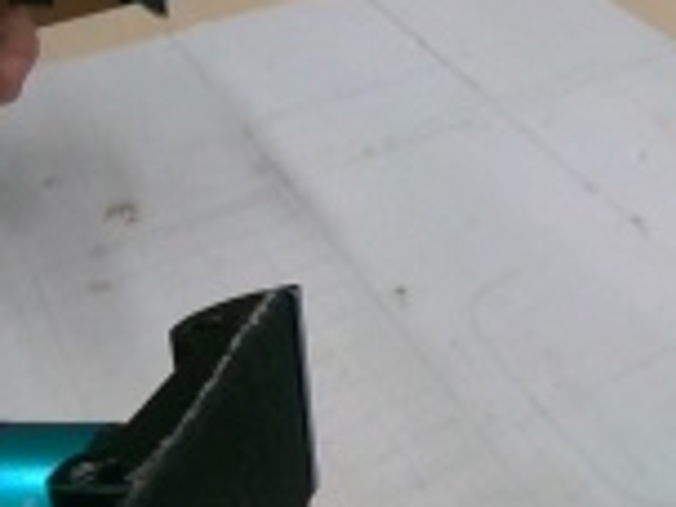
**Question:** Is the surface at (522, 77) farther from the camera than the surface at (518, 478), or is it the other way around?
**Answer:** surface at (522, 77)

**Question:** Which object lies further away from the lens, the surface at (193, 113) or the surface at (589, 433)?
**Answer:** surface at (193, 113)

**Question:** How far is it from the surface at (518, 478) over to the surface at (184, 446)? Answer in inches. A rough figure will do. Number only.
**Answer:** 11

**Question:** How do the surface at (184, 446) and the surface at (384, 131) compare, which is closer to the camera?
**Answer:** surface at (184, 446)

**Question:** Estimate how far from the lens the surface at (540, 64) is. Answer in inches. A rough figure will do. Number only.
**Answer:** 23

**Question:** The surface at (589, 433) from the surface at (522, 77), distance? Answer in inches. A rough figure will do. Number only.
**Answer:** 11

